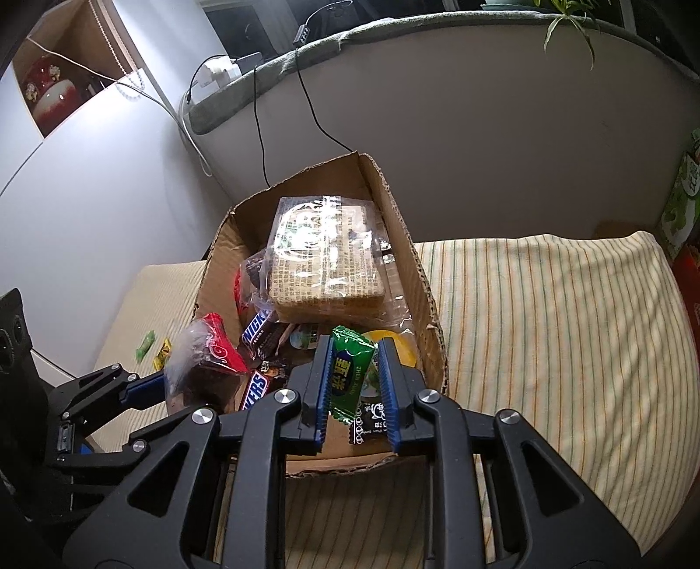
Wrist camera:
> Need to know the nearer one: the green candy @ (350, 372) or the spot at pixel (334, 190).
the green candy @ (350, 372)
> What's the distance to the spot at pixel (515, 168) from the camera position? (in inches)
16.3 in
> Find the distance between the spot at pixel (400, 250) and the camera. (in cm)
18.5 cm
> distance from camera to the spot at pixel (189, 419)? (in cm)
6.2 cm
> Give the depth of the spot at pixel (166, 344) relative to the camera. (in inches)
10.4 in
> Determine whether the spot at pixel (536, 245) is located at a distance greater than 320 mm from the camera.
no
